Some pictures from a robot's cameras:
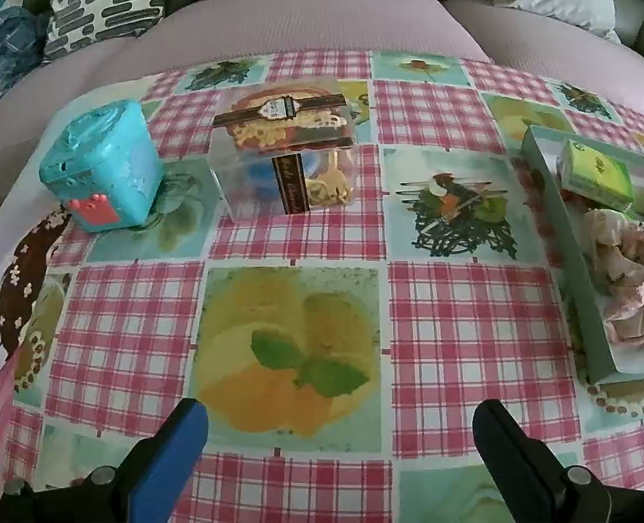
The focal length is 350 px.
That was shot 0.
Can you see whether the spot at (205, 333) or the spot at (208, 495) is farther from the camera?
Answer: the spot at (205, 333)
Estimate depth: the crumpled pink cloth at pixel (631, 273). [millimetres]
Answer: 154 mm
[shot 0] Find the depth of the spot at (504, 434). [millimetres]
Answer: 79 mm
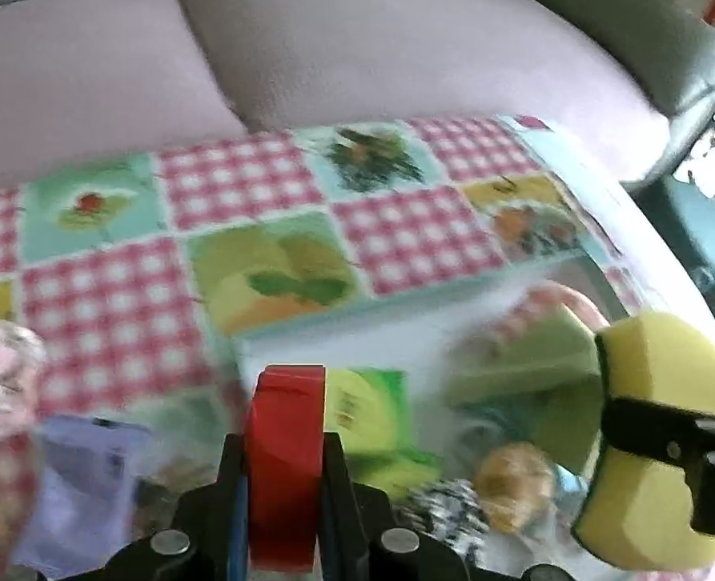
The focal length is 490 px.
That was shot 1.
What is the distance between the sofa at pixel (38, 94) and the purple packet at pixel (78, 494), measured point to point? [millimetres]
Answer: 430 mm
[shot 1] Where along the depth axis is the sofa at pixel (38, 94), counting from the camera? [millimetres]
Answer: 419 mm
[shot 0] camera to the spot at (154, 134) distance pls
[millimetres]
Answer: 331 mm
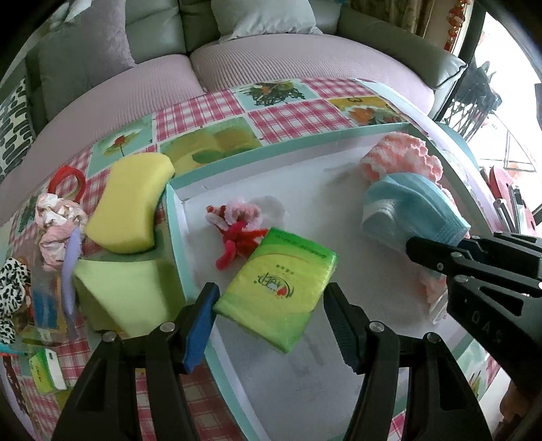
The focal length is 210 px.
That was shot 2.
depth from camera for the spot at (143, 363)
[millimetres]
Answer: 61 mm
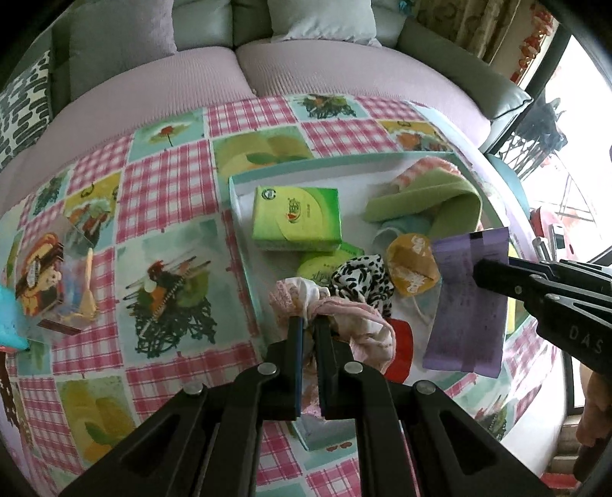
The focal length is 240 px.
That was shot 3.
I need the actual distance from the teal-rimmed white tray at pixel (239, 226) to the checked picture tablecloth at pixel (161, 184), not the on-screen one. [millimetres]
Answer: 129 mm
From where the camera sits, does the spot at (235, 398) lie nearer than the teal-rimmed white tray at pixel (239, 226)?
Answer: yes
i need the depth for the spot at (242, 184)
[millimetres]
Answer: 207 mm
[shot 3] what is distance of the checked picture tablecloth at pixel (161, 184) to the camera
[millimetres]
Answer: 220 mm
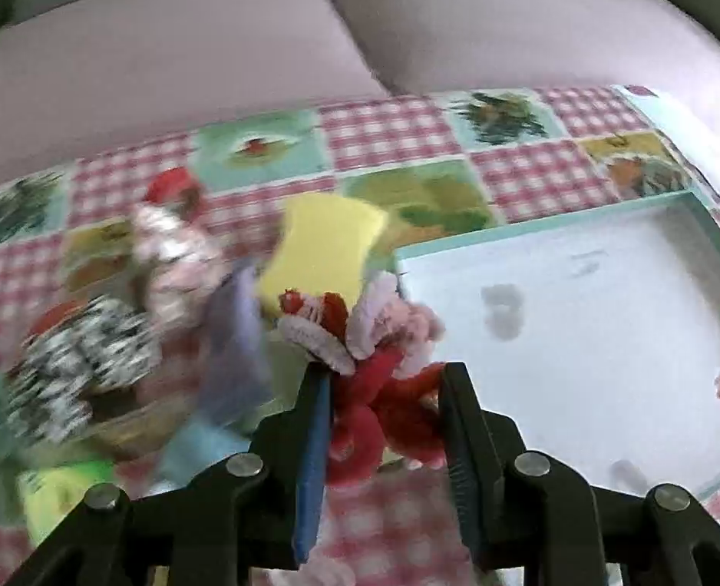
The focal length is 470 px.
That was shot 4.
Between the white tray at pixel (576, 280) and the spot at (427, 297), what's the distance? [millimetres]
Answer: 118 mm
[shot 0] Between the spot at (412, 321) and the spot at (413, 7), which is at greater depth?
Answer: the spot at (413, 7)
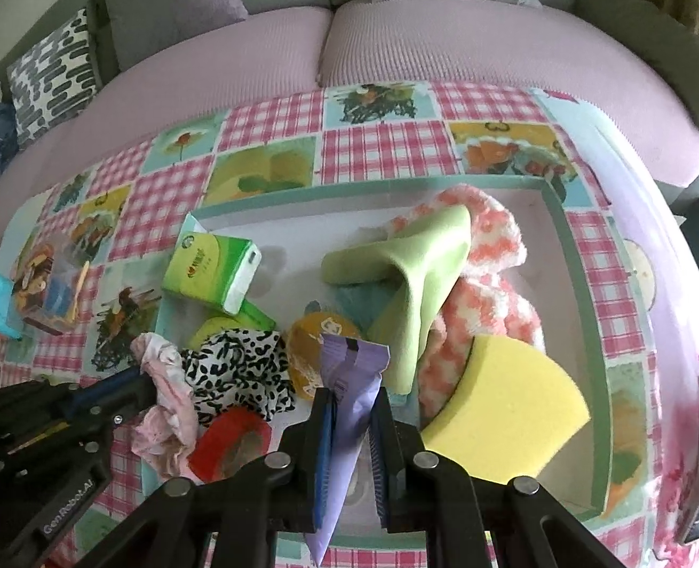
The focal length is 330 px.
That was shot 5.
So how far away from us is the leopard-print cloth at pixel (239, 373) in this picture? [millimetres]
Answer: 170 mm
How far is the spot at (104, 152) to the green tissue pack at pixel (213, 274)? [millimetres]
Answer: 486 mm
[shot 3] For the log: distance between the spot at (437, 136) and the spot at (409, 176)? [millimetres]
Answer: 195 mm
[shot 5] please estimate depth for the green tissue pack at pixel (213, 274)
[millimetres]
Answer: 192 mm
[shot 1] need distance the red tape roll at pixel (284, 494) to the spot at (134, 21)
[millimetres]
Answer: 669 mm
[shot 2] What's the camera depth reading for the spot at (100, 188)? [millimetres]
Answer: 192 mm
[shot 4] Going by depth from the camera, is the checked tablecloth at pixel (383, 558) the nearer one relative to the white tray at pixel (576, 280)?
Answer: yes
